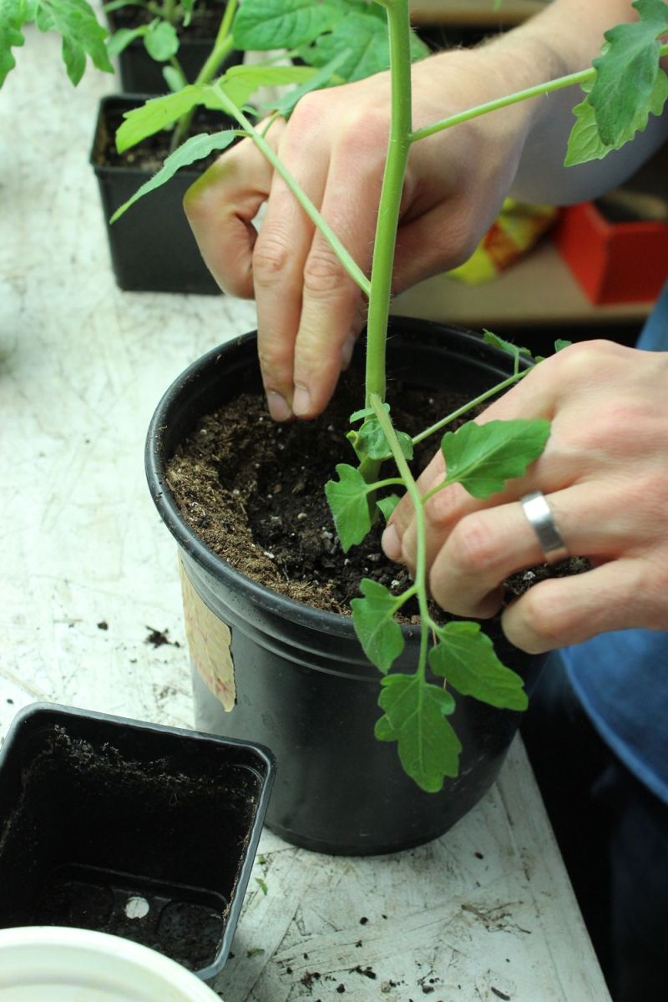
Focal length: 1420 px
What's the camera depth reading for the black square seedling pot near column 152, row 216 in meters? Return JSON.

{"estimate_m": 0.638}

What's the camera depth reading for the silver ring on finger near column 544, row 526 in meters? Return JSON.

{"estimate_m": 0.372}

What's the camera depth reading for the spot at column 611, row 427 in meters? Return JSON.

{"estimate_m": 0.374}

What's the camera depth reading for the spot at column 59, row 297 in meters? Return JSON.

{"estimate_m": 0.661}

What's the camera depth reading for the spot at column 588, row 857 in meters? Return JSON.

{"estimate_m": 0.608}

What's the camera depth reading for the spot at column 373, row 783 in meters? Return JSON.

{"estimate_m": 0.446}

